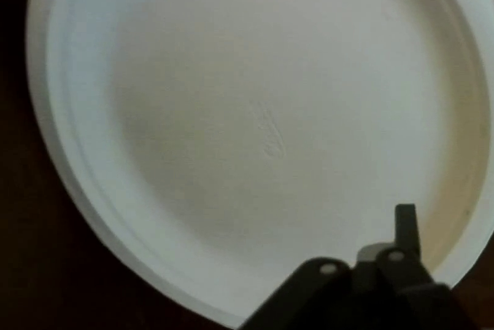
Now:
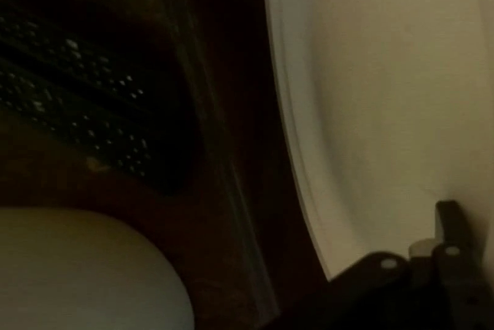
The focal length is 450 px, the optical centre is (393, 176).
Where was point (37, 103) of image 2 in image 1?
out of view
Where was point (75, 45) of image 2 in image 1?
out of view
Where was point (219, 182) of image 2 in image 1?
out of view
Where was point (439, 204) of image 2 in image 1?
moved
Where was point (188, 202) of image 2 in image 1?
out of view
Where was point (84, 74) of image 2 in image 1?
out of view
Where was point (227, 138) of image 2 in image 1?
out of view
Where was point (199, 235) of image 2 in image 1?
out of view
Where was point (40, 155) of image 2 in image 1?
out of view
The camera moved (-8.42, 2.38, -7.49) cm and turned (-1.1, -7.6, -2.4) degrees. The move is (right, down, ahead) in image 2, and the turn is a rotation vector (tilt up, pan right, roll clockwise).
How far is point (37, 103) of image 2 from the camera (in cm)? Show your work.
Same point in image 1: out of view, so can't triangulate
Depth: about 27.0 cm
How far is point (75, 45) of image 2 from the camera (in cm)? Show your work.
Same point in image 1: out of view, so can't triangulate
Depth: about 23.9 cm
